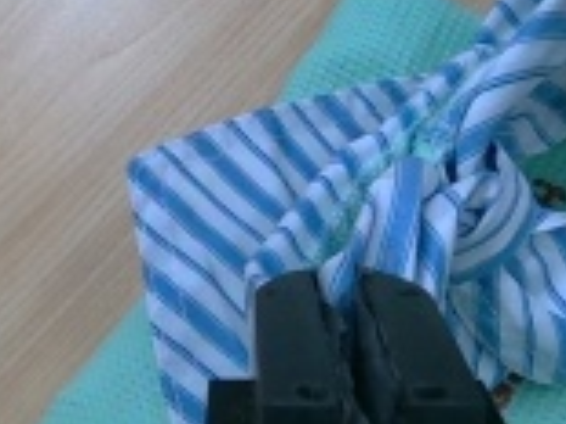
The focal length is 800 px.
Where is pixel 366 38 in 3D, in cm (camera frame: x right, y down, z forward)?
(2.2, -4.6, 21.7)

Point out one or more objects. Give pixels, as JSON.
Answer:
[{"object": "striped cloth", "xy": [410, 210]}]

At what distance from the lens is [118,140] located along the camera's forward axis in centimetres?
22.4

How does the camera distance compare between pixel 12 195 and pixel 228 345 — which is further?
pixel 12 195

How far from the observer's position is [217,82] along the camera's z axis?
23.1cm

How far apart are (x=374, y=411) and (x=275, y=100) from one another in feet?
0.492

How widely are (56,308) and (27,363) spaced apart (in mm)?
16

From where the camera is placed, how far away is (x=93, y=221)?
0.210 metres

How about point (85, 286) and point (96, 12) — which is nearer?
point (85, 286)

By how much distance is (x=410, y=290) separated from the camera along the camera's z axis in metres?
0.097

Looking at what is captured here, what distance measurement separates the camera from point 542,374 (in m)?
0.163

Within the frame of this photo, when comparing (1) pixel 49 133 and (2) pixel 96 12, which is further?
(2) pixel 96 12

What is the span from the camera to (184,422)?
0.161m

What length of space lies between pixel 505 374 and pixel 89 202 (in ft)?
0.379

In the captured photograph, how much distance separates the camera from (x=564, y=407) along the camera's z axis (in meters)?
0.164

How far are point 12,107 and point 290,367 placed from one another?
17.9cm

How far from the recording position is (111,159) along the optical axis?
0.221 metres

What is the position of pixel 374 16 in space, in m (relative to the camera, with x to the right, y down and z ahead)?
(0.024, -0.052, 0.221)
